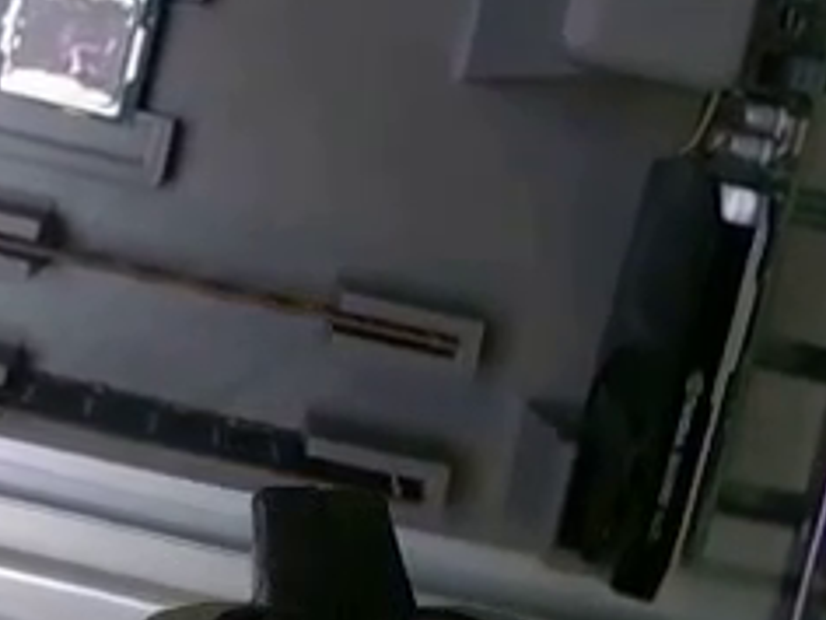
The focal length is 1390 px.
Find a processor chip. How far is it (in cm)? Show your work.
Position in the image: (75, 22)
Edge pixels: (6, 21), (145, 56)
Size in the image = √((145 − 6)² + (56 − 21)²) = 143 px
True size ≈ 3.5 cm
Depth = focal length × true size ÷ size in the image = 1390 × 3.5 ÷ 143 = 34.0 cm
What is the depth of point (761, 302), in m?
0.279
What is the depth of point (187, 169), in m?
0.351
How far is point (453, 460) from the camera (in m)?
0.353
